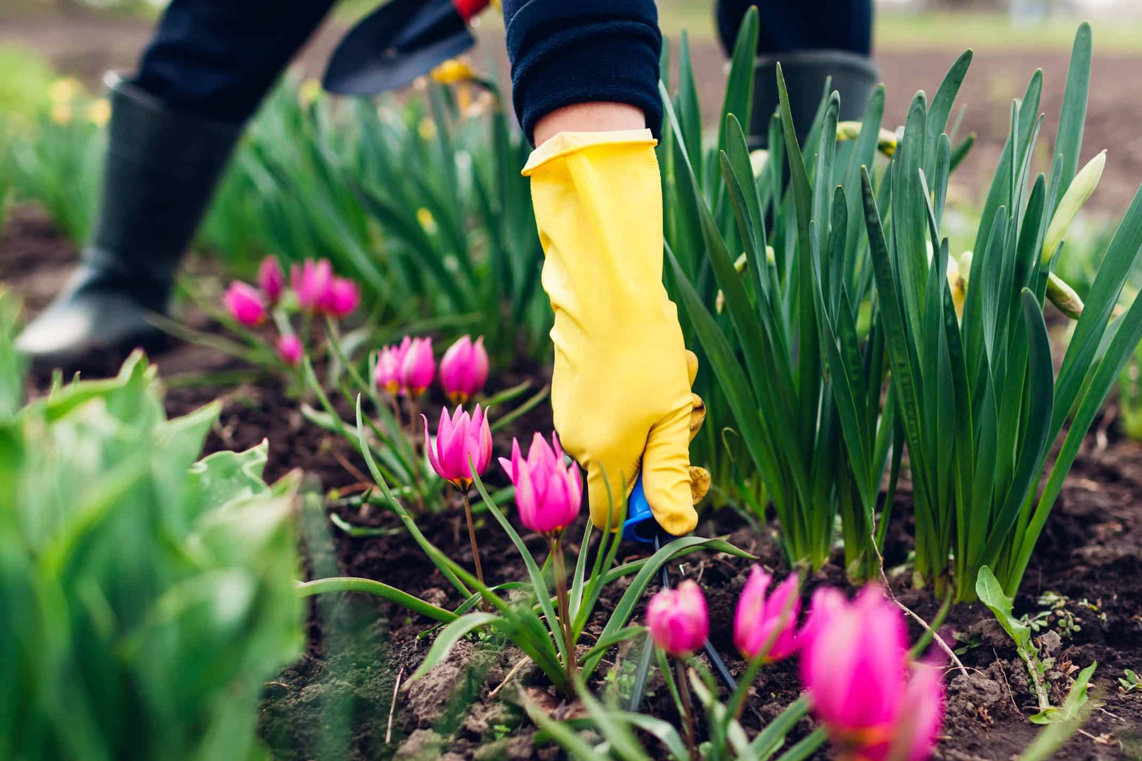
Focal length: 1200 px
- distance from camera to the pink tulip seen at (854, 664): 17 inches
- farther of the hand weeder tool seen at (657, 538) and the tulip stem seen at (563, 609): the hand weeder tool
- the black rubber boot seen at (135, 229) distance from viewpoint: 49 inches
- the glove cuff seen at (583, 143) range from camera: 26 inches
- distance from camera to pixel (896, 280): 26 inches
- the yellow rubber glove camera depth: 27 inches
